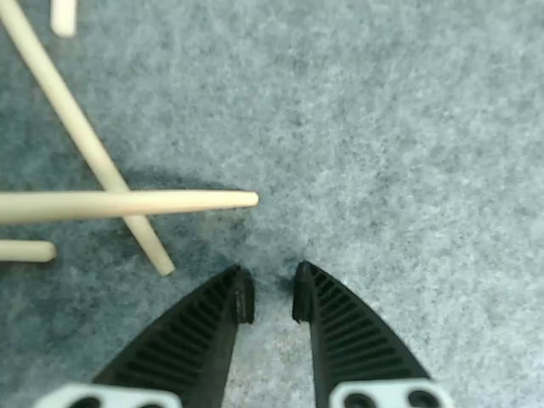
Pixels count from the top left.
How far are the spot at [340, 152] and the spot at [406, 306] from each other? Use cm. Answer in a sentence. The distance separating the spot at [340, 152] and the spot at [406, 306] is roughly 5.3 cm.
Looking at this photo, what's the depth of the spot at [348, 237]? Use cm. Answer in a sentence. The spot at [348, 237] is at a depth of 11.8 cm.
How far does the camera sit from the spot at [179, 256]? Use cm. Answer in a sentence. From the lens, the spot at [179, 256] is about 11.4 cm away.
Depth estimate for the spot at [204, 272], please. Use cm. Answer in a sentence. The scene depth at the spot at [204, 272] is 11.5 cm.
How far away from the viewer does the spot at [89, 132] sit? Use cm. Answer in a sentence. The spot at [89, 132] lies at roughly 10.3 cm from the camera.
So how far away from us is the spot at [436, 170] in this picture? Use cm. Answer in a sentence. The z-distance from the camera to the spot at [436, 170] is 11.7 cm.
Compute the depth of the spot at [406, 306] in camera coordinates. Use cm. Answer in a sentence. The spot at [406, 306] is at a depth of 12.2 cm.
